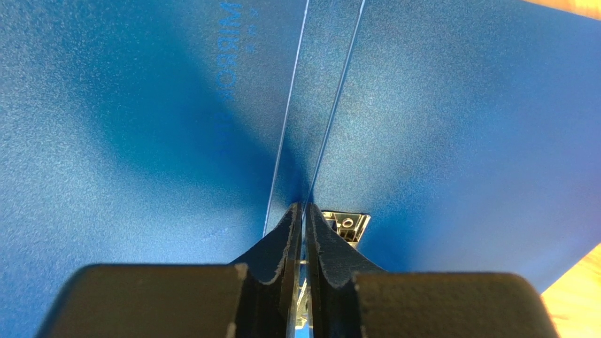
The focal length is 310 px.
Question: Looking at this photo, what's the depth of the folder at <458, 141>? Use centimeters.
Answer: About 14.1 cm

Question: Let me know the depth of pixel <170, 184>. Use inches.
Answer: About 5.0 in

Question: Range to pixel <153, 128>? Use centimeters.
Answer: About 11.1 cm

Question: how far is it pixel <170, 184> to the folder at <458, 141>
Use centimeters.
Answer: About 13.0 cm

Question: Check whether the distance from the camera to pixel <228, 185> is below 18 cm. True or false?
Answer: True

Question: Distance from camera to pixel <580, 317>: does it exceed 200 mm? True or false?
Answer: True

